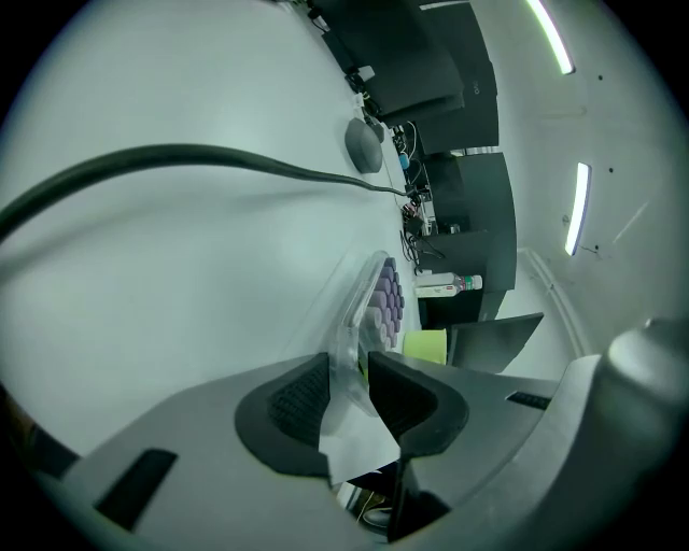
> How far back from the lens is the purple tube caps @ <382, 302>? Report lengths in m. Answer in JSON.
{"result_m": 0.134}
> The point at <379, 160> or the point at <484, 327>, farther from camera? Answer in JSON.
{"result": "point at <484, 327>"}
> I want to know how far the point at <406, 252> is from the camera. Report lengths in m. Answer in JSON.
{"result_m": 0.429}
